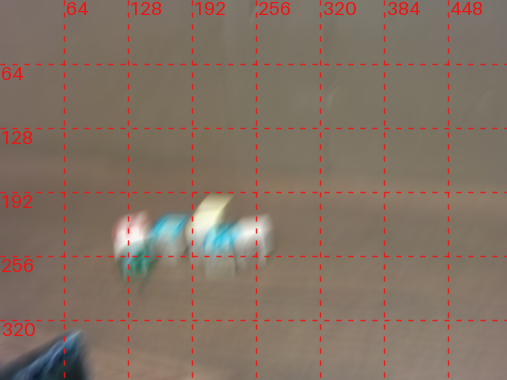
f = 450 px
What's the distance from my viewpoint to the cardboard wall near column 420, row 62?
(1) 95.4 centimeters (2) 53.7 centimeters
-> (2) 53.7 centimeters
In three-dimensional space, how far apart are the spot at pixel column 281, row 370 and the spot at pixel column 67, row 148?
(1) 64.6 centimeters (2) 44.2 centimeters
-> (1) 64.6 centimeters
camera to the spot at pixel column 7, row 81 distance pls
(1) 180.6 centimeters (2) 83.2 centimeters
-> (2) 83.2 centimeters
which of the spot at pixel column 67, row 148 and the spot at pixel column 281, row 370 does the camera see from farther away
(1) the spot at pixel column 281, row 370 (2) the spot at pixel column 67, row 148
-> (2) the spot at pixel column 67, row 148
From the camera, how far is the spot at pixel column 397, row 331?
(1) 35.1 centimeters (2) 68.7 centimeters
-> (1) 35.1 centimeters
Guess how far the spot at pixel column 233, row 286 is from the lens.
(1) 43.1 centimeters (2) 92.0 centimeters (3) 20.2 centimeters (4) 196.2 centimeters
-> (1) 43.1 centimeters
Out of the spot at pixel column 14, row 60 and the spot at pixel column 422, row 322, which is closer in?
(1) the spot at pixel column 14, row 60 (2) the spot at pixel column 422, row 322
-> (2) the spot at pixel column 422, row 322
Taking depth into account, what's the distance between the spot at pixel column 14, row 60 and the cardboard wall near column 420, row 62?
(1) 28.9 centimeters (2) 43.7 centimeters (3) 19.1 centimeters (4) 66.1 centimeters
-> (4) 66.1 centimeters
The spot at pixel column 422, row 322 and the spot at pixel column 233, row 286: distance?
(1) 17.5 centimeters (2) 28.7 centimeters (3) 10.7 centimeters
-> (1) 17.5 centimeters
